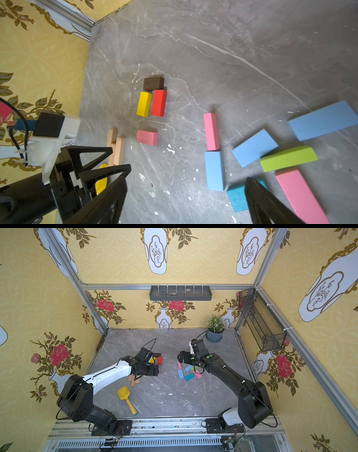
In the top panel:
**How should I move — left/right, up/down — so the gripper aims at the dark brown block at pixel (153, 83)? Reply in plain English.**
Move 7.7 centimetres left and 0.6 centimetres up.

**Along the gripper's pointing direction, how far is the fingertip plane from the dark brown block at pixel (153, 83)? Reply in plain English.**
Still 25.4 centimetres.

